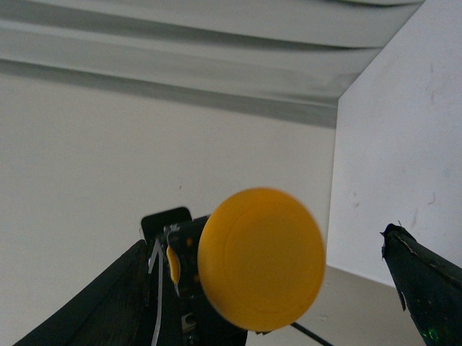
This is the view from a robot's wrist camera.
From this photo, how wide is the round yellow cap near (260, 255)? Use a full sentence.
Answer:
The true width of the round yellow cap near (260, 255) is 3.8 centimetres.
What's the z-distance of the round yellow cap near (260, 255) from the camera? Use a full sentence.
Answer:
The z-distance from the camera to the round yellow cap near (260, 255) is 8.0 centimetres.
